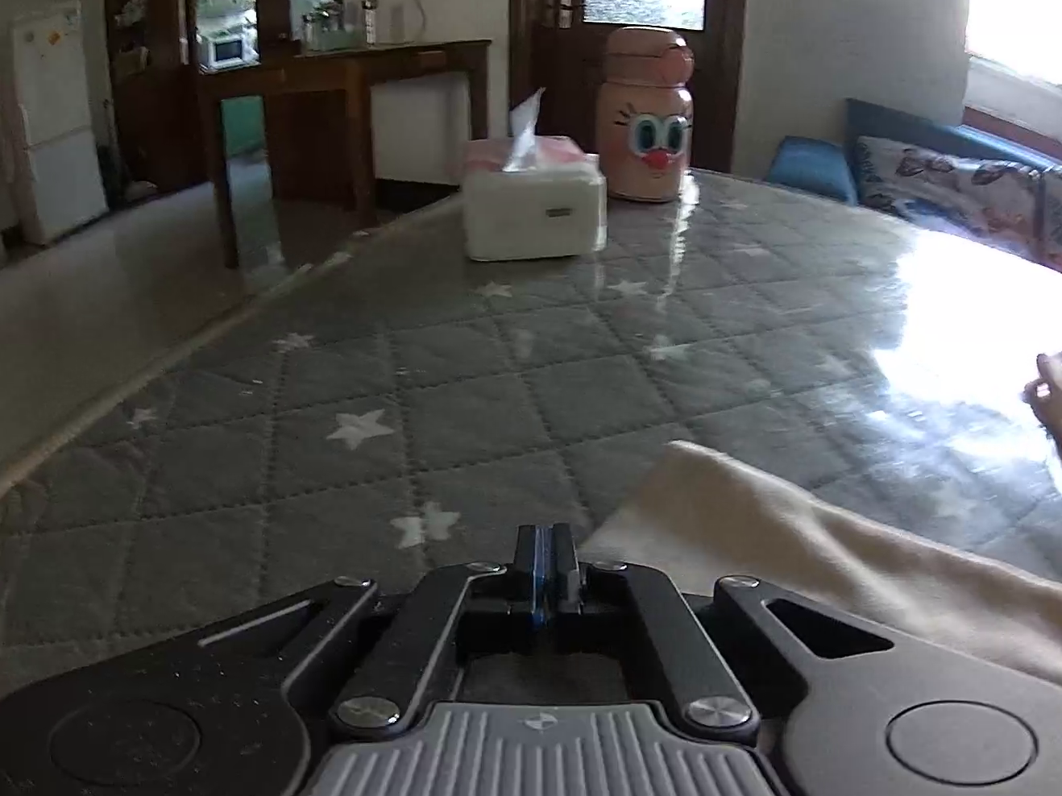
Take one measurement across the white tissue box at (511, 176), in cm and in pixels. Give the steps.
True size ~ 8.5 cm
Opposite edges: (461, 180), (600, 170)
Size in the image = sqrt((600 - 461)**2 + (180 - 170)**2) = 139 px
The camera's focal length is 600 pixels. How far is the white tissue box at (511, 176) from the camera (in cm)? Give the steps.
Depth = focal length * true size / size in the image = 600 * 8.5 / 139 = 36.7 cm
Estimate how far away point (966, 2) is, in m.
1.235
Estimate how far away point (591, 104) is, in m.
2.118
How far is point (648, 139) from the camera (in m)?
0.451
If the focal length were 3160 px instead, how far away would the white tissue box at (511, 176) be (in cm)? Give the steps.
Depth = focal length * true size / size in the image = 3160 * 8.5 / 139 = 193.2 cm
